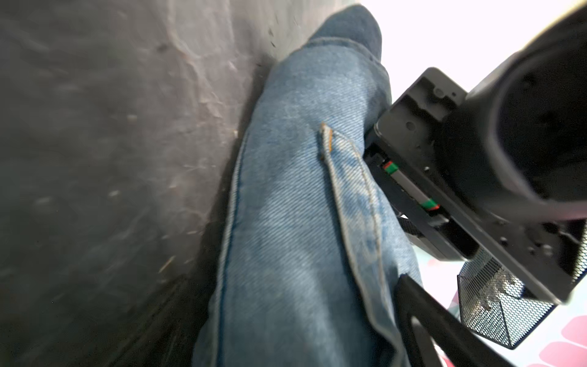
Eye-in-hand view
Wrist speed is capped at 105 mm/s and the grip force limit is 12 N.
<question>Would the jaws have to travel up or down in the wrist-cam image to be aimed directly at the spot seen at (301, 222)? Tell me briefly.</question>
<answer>Looks like up.</answer>
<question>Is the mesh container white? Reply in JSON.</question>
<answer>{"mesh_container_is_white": false, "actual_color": "black"}</answer>
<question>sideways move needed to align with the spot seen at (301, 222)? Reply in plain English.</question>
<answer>Roughly 0.4 cm to the right for the spot seen at (301, 222).</answer>
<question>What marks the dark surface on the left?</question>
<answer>Pale specks and scuffs</answer>
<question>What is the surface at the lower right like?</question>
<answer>It is a white surface with a pink pattern.</answer>
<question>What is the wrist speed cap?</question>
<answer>The wrist speed is capped at 105 mm/s.</answer>
